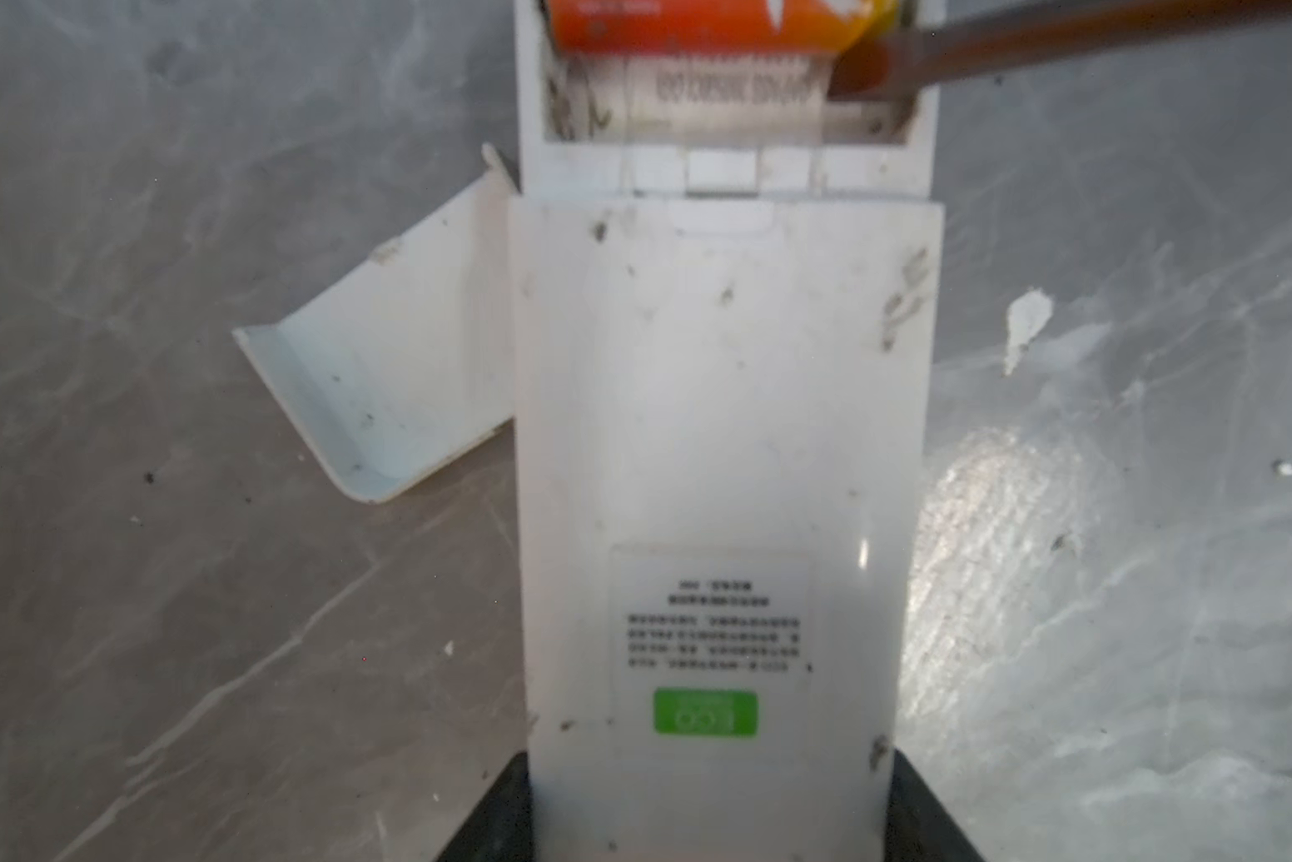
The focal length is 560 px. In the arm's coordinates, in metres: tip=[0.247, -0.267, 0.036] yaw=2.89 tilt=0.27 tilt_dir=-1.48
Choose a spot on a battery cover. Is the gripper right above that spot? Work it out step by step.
Battery cover: pixel (387, 371)
Spot straight below the gripper: (702, 787)
Error right in the image ≈ -0.062 m
Error up in the image ≈ 0.063 m
Image right, in the arm's axes = (cos(yaw), sin(yaw)) = (cos(2.89), sin(2.89)) = (-0.969, 0.249)
Image up, in the arm's axes = (-sin(yaw), cos(yaw)) = (-0.249, -0.969)
Move = error right × image right + error up × image up = -0.062 × (-0.969, 0.249) + 0.063 × (-0.249, -0.969) = (0.044, -0.076) m
New position = tip + move = (0.247, -0.267) + (0.044, -0.076) = (0.291, -0.343) m
Distance to move = √(0.044² + (-0.076)²) = 0.088 m
Lined up (within 0.02 m)? 0.088 ≥ 0.02, so no
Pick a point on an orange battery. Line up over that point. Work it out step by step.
Orange battery: pixel (708, 12)
Spot straight below the gripper: (702, 787)
Error right in the image ≈ 0.002 m
Error up in the image ≈ 0.105 m
Image right, in the arm's axes = (cos(yaw), sin(yaw)) = (cos(2.89), sin(2.89)) = (-0.969, 0.249)
Image up, in the arm's axes = (-sin(yaw), cos(yaw)) = (-0.249, -0.969)
Move = error right × image right + error up × image up = 0.002 × (-0.969, 0.249) + 0.105 × (-0.249, -0.969) = (-0.028, -0.101) m
New position = tip + move = (0.247, -0.267) + (-0.028, -0.101) = (0.219, -0.368) m
Distance to move = √((-0.028)² + (-0.101)²) = 0.105 m
Lined up already (within 0.02 m)? 0.105 ≥ 0.02, so no
